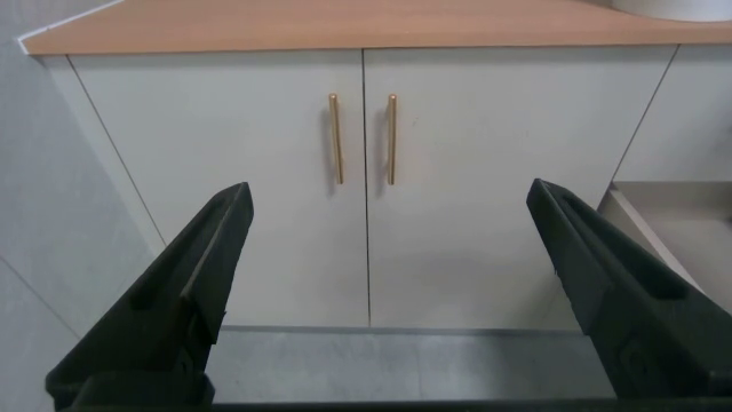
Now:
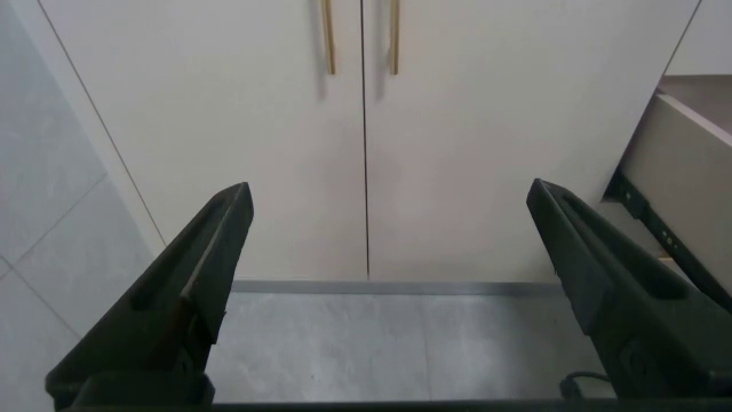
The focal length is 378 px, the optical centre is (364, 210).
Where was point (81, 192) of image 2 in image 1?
[127, 268]
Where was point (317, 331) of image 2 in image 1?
[323, 368]
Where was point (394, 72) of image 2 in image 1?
[391, 182]
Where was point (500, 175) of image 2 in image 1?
[482, 250]
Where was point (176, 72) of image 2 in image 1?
[210, 176]
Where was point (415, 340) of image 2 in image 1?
[410, 377]
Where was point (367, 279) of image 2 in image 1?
[368, 325]
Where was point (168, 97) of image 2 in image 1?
[202, 193]
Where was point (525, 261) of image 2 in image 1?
[506, 313]
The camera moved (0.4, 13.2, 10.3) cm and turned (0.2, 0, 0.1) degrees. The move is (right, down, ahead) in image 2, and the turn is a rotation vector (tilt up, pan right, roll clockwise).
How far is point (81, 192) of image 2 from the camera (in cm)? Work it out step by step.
In image 1: (127, 268)
Lens distortion: small
With the camera's turn undone = (127, 268) rotated by (-0.2, 0, -0.1) degrees = (127, 270)
Shift in y = 270 - 192 = 78 px
Pixels from centre = 270 - 210 = 60 px
Depth = (focal length * move down - pixels from centre * move ahead) / shift = (378 * 13.2 - 60 * 10.3) / 78 = (4989.6 - 618) / 78 = 4371.6 / 78 = 56.0 cm
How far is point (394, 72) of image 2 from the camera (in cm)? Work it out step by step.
In image 1: (391, 182)
Lens distortion: small
With the camera's turn undone = (391, 182) rotated by (-0.2, 0, -0.1) degrees = (391, 183)
Shift in y = 183 - 72 = 111 px
Pixels from centre = 183 - 210 = -27 px
Depth = (focal length * move down - pixels from centre * move ahead) / shift = (378 * 13.2 - (-27) * 10.3) / 111 = (4989.6 - (-278.1)) / 111 = 5267.7 / 111 = 47.5 cm
